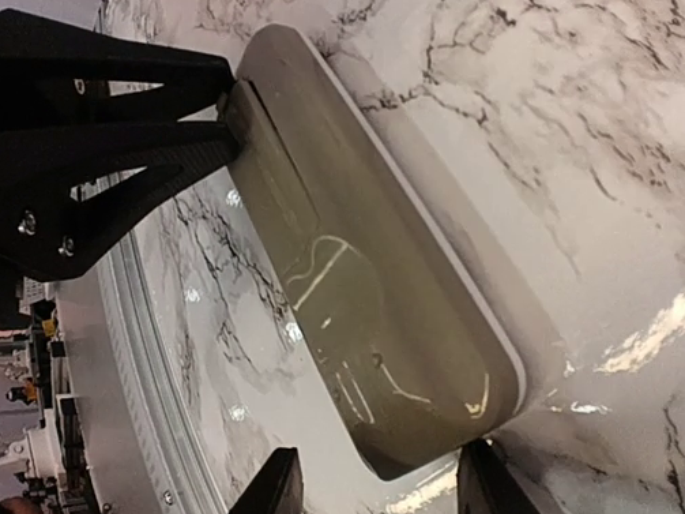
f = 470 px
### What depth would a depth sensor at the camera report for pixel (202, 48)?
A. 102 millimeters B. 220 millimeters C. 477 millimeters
B

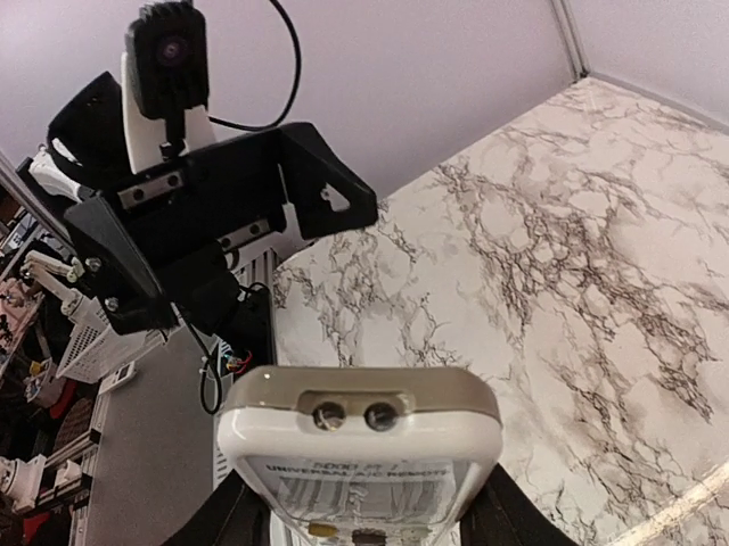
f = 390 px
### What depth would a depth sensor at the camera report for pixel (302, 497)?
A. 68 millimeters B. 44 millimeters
A

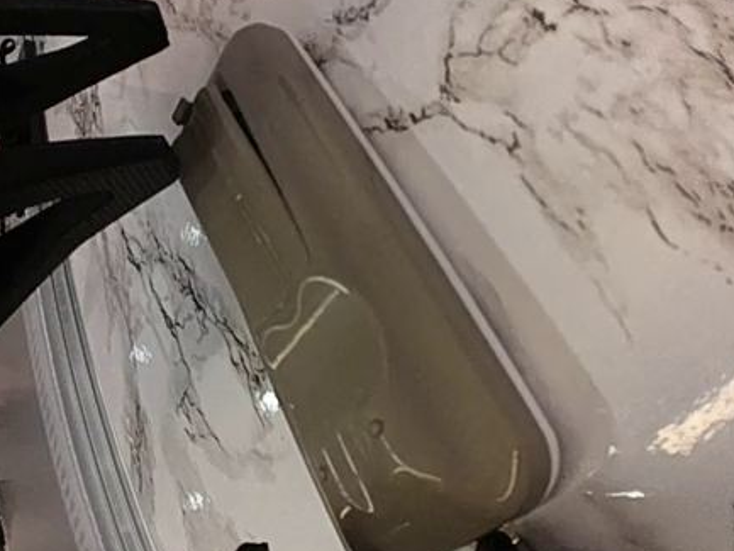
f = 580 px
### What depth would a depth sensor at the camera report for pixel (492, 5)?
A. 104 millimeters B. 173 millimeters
A

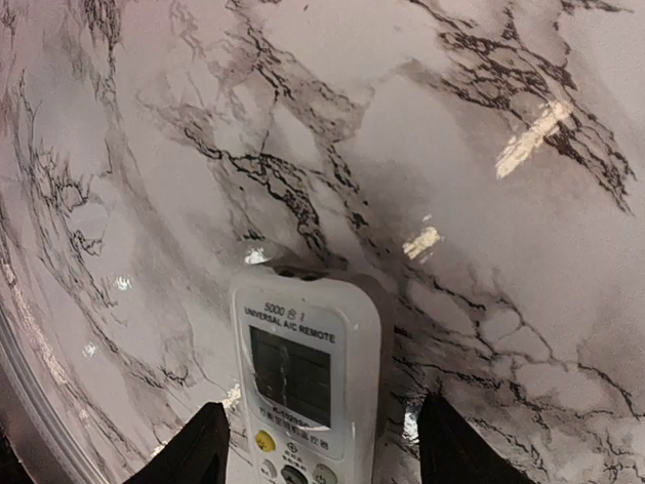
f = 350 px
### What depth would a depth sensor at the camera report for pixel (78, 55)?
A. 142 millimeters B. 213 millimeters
A

